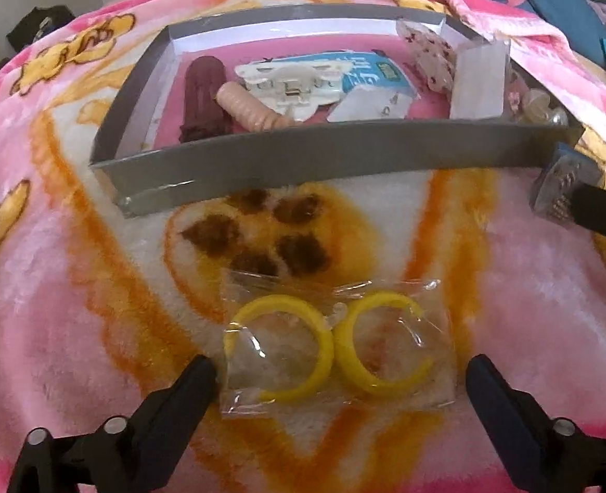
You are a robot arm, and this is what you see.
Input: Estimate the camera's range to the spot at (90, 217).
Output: around 15.9cm
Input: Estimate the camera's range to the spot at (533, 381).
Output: around 9.8cm
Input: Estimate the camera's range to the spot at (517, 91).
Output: around 16.5cm
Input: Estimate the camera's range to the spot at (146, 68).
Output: around 20.4cm
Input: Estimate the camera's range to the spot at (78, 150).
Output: around 19.5cm
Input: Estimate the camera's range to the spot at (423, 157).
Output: around 16.0cm
